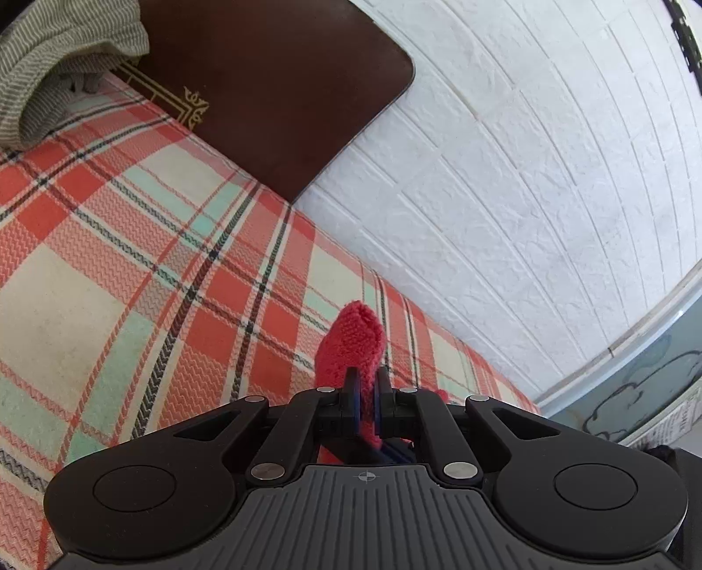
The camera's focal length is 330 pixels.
range to the point at column 164, row 119: 0.30 metres.
distance from camera to the point at column 276, row 185: 0.41 metres.
nearest pick (the point at column 645, row 308, the point at column 575, row 273): The point at column 575, row 273.
